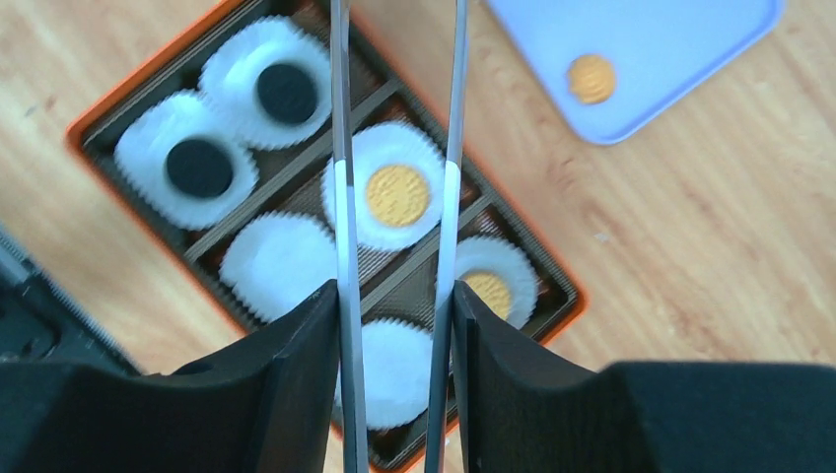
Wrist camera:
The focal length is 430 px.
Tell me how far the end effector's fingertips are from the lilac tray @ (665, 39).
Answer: Approximately 14.0 inches
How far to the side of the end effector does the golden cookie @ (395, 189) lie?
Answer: Left by 0.3 inches
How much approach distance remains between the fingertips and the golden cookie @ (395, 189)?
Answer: Approximately 6.2 inches
